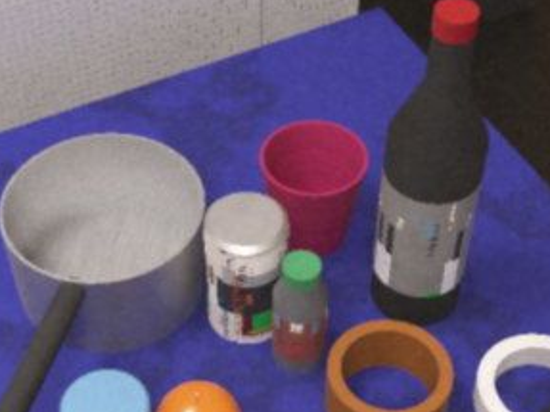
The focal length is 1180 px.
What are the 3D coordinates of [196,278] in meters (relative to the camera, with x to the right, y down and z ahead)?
(-0.066, 0.061, 0.986)

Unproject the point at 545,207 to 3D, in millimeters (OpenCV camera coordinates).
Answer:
(248, 2, 1097)

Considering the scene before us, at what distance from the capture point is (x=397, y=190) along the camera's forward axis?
89.9 centimetres

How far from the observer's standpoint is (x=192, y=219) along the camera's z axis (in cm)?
103.5

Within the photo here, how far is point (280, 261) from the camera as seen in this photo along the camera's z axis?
927 mm

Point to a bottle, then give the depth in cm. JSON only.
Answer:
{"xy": [299, 313], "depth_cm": 90.9}

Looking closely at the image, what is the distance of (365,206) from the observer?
109.7 cm

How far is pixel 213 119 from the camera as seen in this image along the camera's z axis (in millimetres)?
1176

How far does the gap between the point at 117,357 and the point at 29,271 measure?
11.0 centimetres

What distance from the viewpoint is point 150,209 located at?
107.9cm

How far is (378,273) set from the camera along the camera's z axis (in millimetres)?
984

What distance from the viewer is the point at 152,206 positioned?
1073mm
